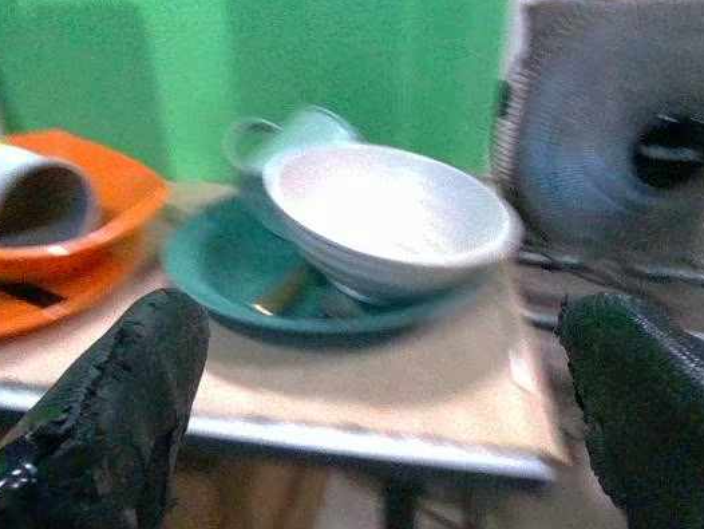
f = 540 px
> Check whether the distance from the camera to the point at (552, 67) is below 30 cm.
no
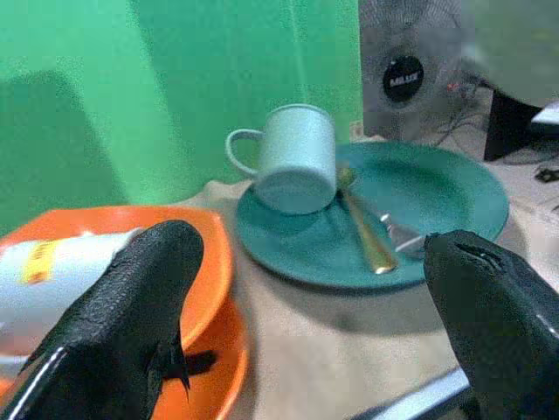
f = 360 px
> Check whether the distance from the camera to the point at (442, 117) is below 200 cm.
yes
